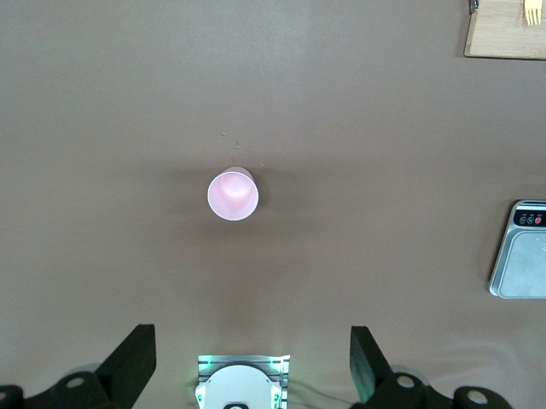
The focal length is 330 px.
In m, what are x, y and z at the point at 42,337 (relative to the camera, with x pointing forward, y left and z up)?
(0.666, 0.475, -0.264)

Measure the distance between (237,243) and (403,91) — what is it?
15.21 inches

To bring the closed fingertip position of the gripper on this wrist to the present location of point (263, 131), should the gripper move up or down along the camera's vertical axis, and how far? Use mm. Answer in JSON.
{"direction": "up", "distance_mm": 189}

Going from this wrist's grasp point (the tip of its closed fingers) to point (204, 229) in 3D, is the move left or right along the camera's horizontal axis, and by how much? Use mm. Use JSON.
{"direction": "left", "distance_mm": 119}

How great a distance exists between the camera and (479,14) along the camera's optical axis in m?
0.499

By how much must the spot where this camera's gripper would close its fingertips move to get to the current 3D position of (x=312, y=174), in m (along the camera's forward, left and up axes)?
(0.411, -0.075, 0.121)

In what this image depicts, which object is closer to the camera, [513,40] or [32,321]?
[513,40]

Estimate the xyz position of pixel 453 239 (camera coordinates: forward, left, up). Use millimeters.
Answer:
(635, -344, -61)

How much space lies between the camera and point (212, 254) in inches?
24.39

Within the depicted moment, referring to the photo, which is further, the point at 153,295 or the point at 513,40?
the point at 153,295

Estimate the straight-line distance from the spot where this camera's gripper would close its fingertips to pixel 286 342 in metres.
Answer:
0.583

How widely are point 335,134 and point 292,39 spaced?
0.530 feet

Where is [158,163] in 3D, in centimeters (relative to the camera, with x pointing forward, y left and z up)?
(55.5, 19.7, 7.6)

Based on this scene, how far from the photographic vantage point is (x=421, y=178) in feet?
1.929

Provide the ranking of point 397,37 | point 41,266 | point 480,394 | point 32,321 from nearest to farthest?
point 480,394, point 397,37, point 41,266, point 32,321

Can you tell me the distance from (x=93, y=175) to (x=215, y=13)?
328 millimetres

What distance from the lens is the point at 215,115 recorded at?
0.533 m

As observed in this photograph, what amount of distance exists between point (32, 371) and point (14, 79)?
23.21 inches

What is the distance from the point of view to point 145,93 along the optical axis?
515 mm

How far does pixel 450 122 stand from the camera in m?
0.556

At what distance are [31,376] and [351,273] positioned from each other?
0.709 metres

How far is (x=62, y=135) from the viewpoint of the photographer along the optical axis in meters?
0.531

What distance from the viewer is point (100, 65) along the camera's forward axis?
498mm

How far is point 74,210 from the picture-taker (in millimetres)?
575

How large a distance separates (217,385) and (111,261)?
13.08 inches

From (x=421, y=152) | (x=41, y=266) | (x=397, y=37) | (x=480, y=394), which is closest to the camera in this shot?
(x=480, y=394)

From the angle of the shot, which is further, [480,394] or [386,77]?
[386,77]
